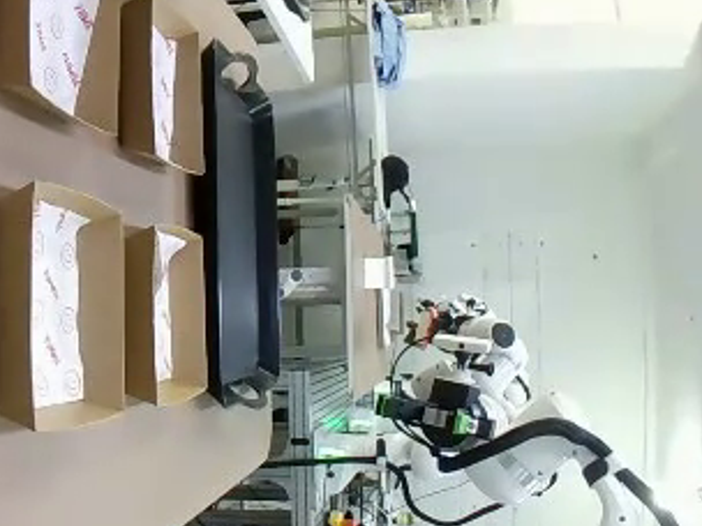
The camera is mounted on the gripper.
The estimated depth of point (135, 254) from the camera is 63.9 cm.
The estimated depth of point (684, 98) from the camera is 441.8 cm.
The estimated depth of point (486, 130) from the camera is 492.0 cm.
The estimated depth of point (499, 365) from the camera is 112.3 cm.
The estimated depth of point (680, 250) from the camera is 447.8 cm.
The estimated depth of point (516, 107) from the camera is 474.0 cm.
